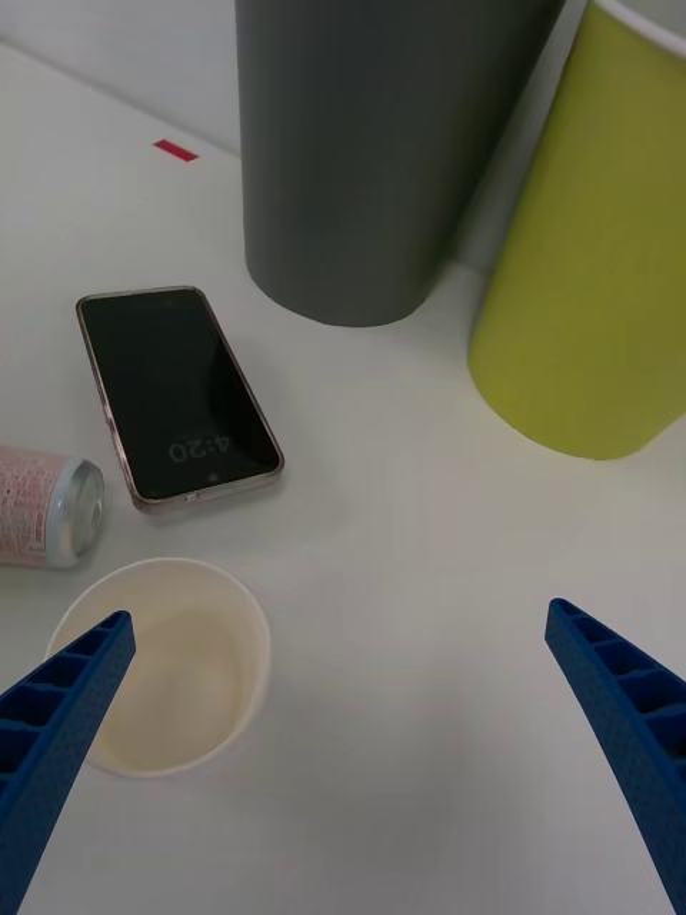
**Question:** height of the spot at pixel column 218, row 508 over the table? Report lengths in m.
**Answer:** 0.000

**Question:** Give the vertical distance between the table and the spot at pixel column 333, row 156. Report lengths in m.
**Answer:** 0.127

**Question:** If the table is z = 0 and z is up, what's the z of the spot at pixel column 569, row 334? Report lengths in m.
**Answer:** 0.088

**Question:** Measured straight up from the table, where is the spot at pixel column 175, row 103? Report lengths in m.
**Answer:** 0.023

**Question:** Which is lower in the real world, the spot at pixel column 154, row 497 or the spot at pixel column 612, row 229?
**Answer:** spot at pixel column 154, row 497

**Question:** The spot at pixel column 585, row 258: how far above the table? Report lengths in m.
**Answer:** 0.132

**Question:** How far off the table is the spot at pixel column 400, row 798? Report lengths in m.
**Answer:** 0.000

